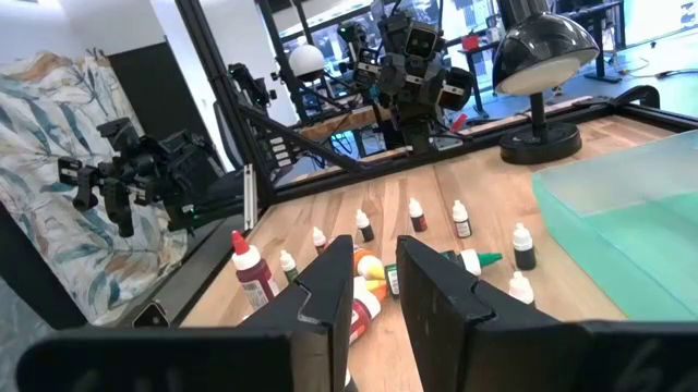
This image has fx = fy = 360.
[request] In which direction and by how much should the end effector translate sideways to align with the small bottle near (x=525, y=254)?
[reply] 16.4 cm right
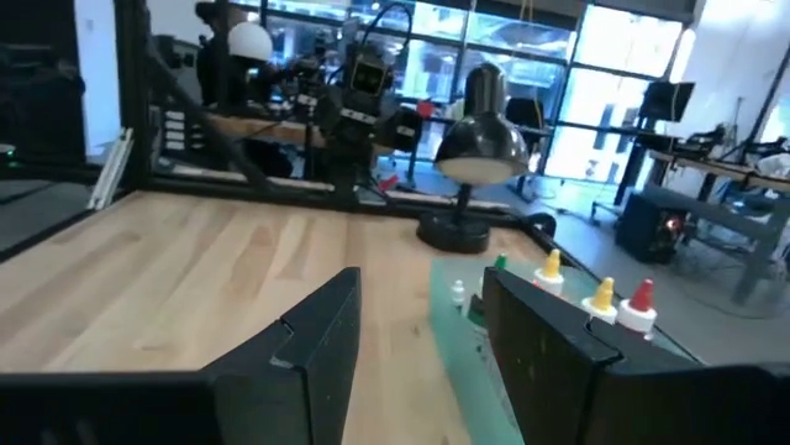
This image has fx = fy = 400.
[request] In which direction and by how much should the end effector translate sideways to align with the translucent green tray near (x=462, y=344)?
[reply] 4.7 cm right
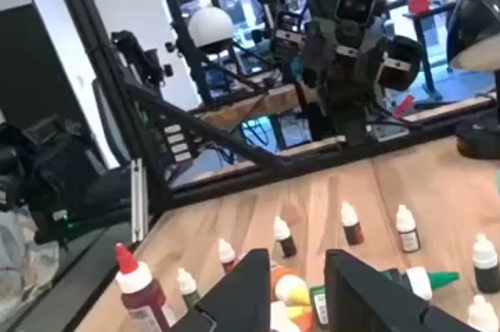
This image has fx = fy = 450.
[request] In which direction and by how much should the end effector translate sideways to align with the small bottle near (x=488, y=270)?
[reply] 16.3 cm right
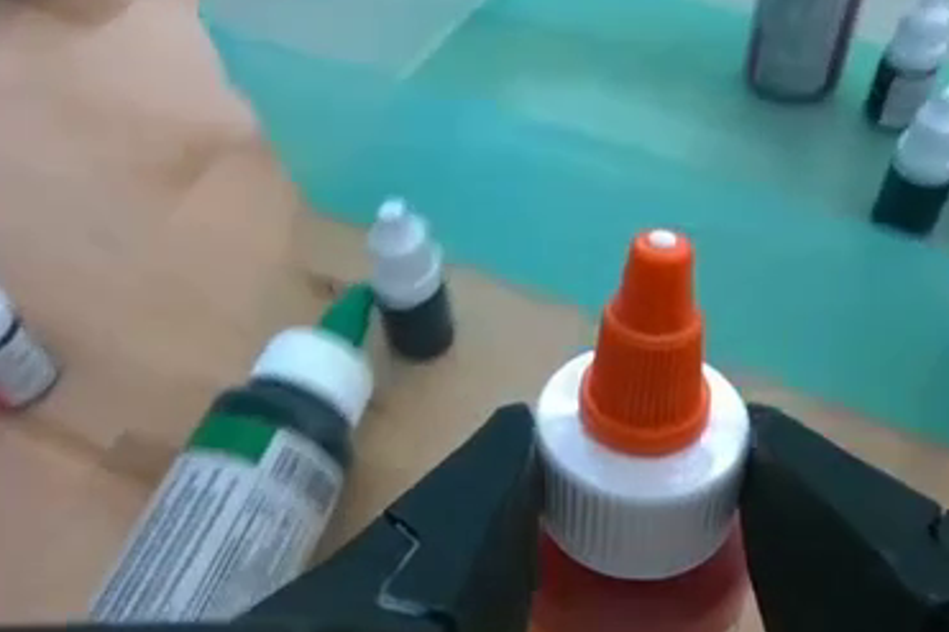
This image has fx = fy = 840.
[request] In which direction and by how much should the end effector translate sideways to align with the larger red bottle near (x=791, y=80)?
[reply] 6.3 cm right
